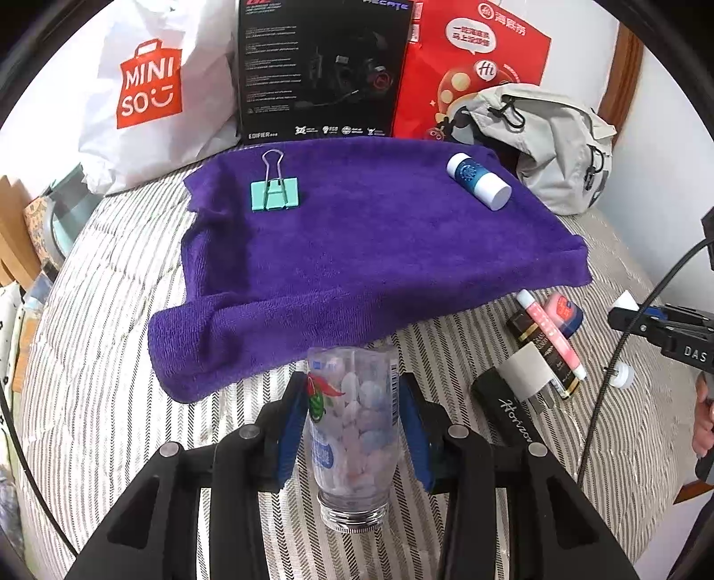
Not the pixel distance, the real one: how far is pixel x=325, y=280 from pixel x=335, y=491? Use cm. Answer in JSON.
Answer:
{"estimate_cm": 13.1}
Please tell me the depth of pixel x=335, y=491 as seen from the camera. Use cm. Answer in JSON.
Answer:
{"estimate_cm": 9.5}
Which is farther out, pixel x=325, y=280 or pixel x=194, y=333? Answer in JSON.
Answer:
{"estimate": "pixel x=325, y=280"}
